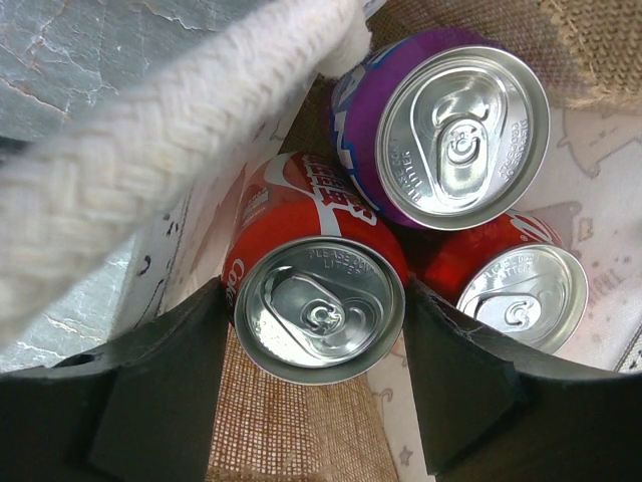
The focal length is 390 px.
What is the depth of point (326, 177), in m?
0.142
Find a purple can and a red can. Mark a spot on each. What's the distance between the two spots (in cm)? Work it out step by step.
Purple can: pixel (439, 123), depth ≈ 11.3 cm
Red can: pixel (315, 270), depth ≈ 11.5 cm
Offset across the image ≈ 5.6 cm
Depth offset = 11.5 − 11.3 = 0.2 cm
Distance = √(offset across the image² + depth offset²) = √(5.6² + 0.2²) = 5.6 cm
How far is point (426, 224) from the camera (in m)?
0.122
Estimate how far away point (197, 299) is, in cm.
11.0
